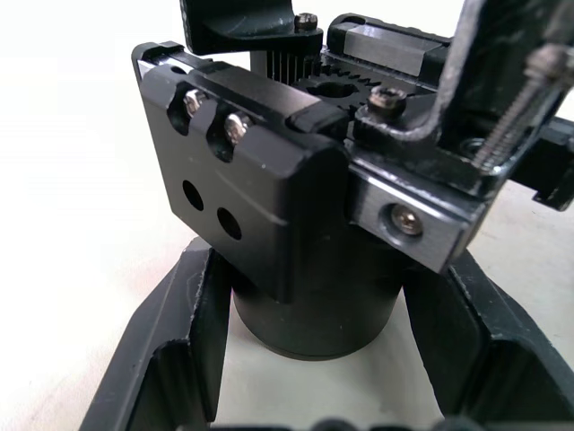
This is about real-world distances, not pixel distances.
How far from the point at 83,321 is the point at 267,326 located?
2.09 inches

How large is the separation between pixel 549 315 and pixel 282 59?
0.10m

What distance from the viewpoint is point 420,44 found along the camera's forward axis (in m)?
0.06

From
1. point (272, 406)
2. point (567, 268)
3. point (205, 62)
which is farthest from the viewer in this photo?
point (567, 268)

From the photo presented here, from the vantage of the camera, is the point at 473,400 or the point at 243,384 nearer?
the point at 473,400

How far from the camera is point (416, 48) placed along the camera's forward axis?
6.2 cm

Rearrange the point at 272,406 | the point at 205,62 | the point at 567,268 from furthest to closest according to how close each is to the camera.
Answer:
the point at 567,268 → the point at 272,406 → the point at 205,62

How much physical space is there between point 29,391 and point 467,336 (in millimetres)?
96

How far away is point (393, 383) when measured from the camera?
0.09 metres

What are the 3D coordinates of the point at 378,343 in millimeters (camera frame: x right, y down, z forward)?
(24, 34, 92)

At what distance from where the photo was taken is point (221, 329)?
2.89 inches

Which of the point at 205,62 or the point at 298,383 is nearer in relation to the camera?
the point at 205,62

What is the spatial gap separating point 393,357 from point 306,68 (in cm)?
7.2

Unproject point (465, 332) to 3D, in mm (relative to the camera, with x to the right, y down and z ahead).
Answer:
(31, 21, 61)

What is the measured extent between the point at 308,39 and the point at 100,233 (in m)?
0.09

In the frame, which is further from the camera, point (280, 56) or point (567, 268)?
point (567, 268)

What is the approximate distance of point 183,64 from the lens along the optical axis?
0.06 metres

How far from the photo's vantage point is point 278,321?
0.07m

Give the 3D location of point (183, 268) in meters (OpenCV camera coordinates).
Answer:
(-0.020, 0.010, 0.068)

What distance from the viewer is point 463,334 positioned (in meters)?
0.06

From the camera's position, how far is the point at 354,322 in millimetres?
75

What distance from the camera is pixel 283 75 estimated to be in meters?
0.07

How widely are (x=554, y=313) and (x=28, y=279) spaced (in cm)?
15.4
